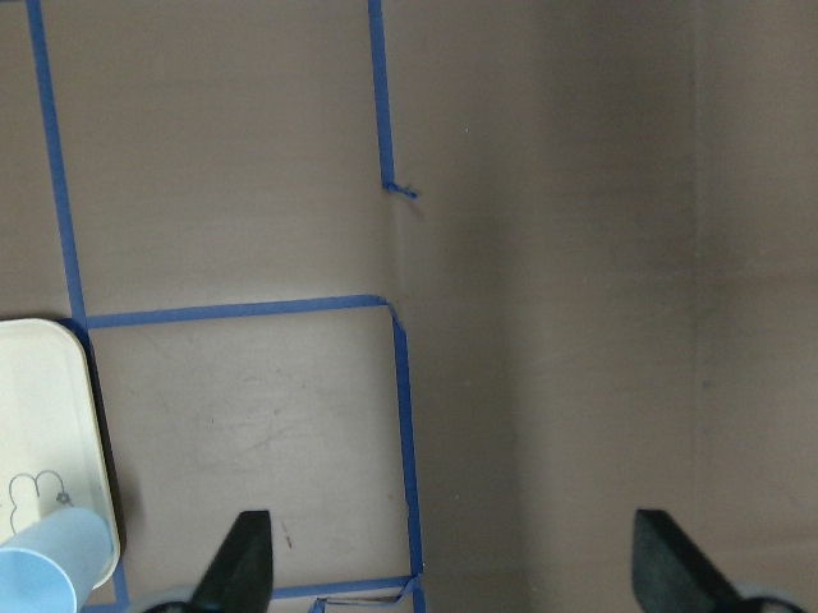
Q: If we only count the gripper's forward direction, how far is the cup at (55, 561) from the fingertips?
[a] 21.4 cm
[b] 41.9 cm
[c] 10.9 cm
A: a
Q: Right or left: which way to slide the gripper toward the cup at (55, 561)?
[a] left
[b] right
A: a
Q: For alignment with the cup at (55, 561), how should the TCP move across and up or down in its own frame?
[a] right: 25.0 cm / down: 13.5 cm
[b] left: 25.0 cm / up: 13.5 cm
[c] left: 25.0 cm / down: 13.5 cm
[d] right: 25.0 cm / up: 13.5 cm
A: c
